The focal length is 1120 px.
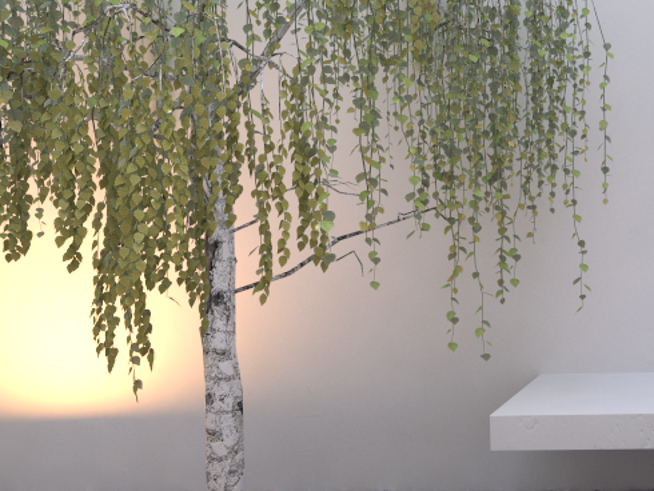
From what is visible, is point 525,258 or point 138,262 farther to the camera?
point 525,258

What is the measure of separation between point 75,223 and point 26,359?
2.09 m

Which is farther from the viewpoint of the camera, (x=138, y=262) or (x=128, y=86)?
(x=128, y=86)

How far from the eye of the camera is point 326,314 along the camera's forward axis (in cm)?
410

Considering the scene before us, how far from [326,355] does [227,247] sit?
0.67m

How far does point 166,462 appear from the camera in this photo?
14.3 ft

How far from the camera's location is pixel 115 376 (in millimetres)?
4399

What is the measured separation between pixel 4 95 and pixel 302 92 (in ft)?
1.99

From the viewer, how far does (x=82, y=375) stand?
444 centimetres

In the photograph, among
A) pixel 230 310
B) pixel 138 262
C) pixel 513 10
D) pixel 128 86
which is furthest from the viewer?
pixel 230 310

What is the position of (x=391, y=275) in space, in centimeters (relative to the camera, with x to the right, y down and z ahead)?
(21, 10, 401)

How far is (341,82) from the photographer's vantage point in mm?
3785

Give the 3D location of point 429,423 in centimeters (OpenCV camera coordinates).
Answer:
(34, 61, 399)

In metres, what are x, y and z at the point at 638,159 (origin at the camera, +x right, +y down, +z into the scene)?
(0.98, -0.30, 3.67)

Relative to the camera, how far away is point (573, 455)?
3809mm

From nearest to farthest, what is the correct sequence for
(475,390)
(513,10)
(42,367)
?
(513,10) → (475,390) → (42,367)

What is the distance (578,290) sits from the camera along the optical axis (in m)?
3.77

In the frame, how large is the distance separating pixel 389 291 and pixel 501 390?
0.52m

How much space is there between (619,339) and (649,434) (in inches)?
28.6

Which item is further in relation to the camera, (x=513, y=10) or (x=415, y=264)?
(x=415, y=264)

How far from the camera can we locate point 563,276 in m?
3.79

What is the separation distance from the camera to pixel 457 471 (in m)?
3.96

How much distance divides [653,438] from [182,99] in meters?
1.48
